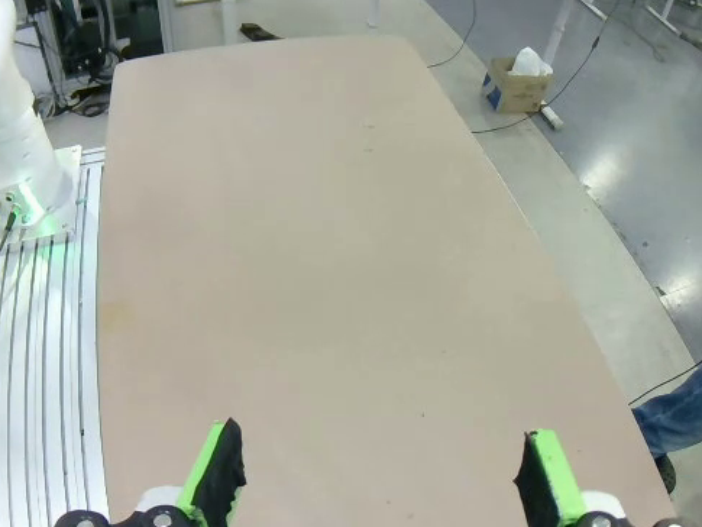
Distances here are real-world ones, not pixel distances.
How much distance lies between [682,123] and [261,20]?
106.41 inches

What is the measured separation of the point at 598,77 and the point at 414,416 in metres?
3.085

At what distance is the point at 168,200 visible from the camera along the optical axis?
0.706 meters

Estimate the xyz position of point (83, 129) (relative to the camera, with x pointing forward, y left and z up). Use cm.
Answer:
(210.0, 121.7, 61.4)

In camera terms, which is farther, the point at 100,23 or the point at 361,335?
the point at 100,23

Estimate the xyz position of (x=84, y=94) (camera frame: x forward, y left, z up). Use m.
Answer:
(2.215, 1.295, 0.827)

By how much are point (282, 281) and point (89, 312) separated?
13.59 inches

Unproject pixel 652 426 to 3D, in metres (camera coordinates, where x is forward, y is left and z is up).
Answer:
(1.122, -0.766, -0.410)

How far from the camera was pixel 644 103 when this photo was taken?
109.50 inches

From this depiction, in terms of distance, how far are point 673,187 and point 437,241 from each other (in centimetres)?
224.3

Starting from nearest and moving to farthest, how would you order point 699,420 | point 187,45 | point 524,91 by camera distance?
point 699,420, point 524,91, point 187,45

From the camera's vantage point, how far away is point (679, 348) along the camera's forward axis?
5.533ft

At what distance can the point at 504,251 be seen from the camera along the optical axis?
700mm

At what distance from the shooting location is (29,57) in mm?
2011

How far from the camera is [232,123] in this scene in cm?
82.0

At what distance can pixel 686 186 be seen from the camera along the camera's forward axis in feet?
7.593

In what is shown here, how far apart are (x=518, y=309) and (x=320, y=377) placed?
0.886 ft

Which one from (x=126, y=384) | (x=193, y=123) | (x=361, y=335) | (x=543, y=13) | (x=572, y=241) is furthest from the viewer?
(x=543, y=13)

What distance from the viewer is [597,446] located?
1.737ft

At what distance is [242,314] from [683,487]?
5.181ft

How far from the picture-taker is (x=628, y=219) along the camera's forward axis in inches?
82.63

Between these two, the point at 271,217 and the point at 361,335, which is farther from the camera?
the point at 271,217

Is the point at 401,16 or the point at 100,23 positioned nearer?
the point at 100,23
